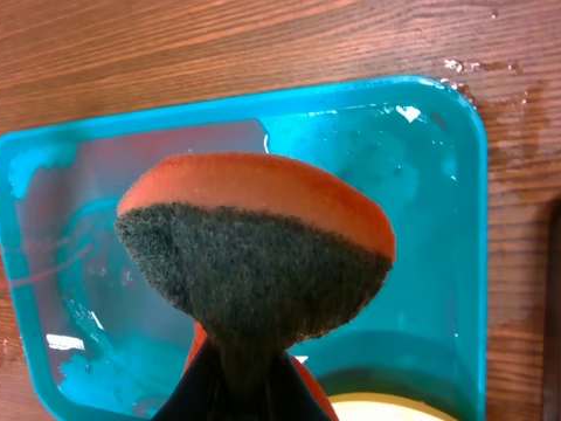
Judge whether the surface at x=60, y=212 lies more than 71 cm away from the camera.
a. No b. Yes
Answer:
a
Judge whether the surface at x=275, y=365 lies more than 10 cm away from the camera.
a. Yes b. No
Answer:
b
Judge whether the surface at x=527, y=282 lies more than 60 cm away from the camera.
a. No b. Yes
Answer:
a
Judge whether the surface at x=320, y=83 lies more than 10 cm away from the camera.
a. Yes b. No
Answer:
a
Judge whether the surface at x=109, y=351 lies more than 27 cm away from the camera.
a. No b. Yes
Answer:
b
Judge whether the surface at x=490, y=21 lies more than 10 cm away from the camera.
a. Yes b. No
Answer:
a
Measure how far the surface at x=60, y=212 and the surface at x=527, y=282 are from each other.
a. 37.2 cm b. 15.1 cm c. 23.7 cm d. 9.6 cm
Answer:
a
